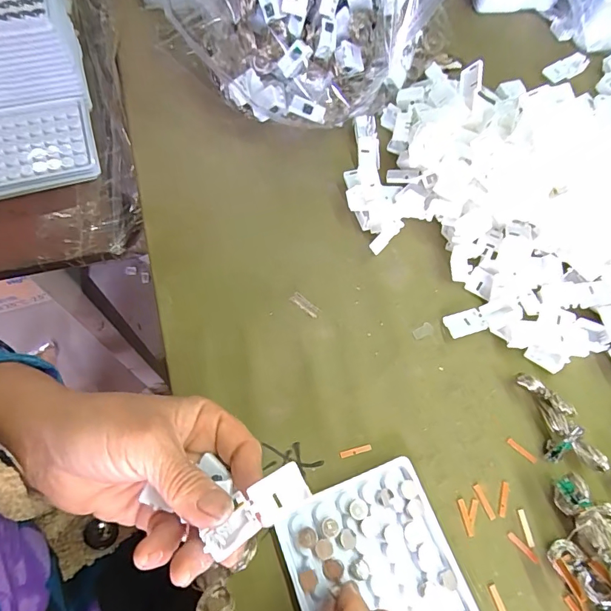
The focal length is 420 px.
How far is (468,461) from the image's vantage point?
28.4 centimetres

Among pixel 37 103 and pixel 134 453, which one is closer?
pixel 134 453

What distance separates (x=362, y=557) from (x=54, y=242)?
0.35 m

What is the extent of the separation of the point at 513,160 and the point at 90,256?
357mm

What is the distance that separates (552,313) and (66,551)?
408mm

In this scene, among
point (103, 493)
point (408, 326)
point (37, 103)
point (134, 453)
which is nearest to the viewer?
point (134, 453)

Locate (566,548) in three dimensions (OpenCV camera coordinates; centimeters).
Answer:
(16.1, 15.0, 25.9)

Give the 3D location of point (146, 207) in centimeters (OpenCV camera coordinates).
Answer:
(-13.0, -8.0, 34.5)

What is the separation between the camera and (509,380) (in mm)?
309

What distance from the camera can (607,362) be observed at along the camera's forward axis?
0.32m

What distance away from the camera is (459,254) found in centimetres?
33.4

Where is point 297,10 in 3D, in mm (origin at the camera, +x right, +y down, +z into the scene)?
(-6, -236, 336)

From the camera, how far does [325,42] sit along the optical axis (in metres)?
0.33

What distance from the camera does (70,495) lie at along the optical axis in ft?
0.72

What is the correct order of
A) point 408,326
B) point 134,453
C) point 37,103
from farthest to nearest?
point 37,103, point 408,326, point 134,453

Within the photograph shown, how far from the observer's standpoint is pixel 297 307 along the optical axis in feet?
1.04

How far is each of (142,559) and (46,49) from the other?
0.42m

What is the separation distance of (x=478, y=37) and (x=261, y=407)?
1.678 ft

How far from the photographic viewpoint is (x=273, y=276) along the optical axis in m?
0.33

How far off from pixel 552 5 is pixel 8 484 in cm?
67.5

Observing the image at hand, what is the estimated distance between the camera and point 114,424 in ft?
0.69

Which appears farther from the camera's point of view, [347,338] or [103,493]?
[347,338]
